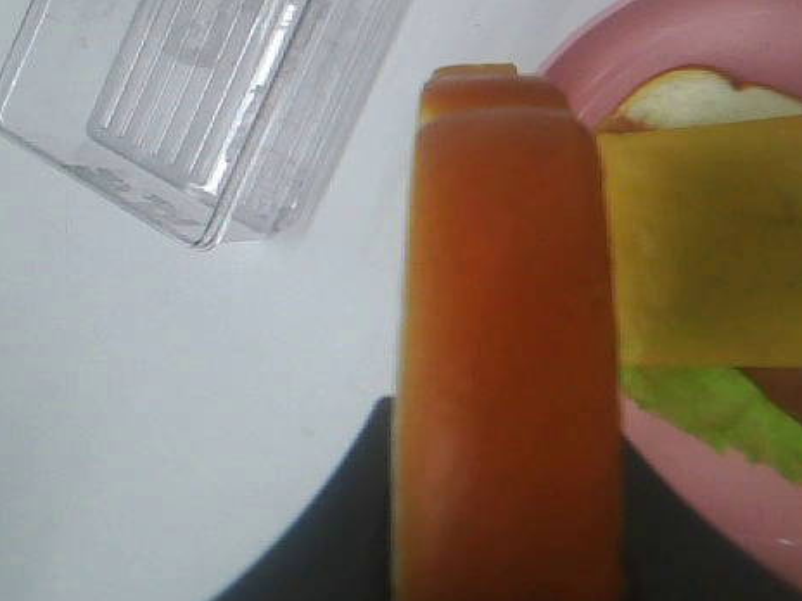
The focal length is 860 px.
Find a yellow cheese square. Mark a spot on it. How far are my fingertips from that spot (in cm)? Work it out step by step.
Where the fingertips would meet: at (467, 453), depth ≈ 12.0 cm
Yellow cheese square: at (752, 261), depth ≈ 27.4 cm
Ahead = object depth − fingertip depth = 27.4 − 12.0 = 15.4 cm
Right of the fingertips ≈ 9.0 cm
Down from the fingertips ≈ -2.1 cm
Distance = √(ahead² + right² + down²) = √(15.4² + 9.0² + (-2.1)²) = 18.0 cm
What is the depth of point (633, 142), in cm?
29.0
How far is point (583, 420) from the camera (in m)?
0.07
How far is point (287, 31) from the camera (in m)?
0.39
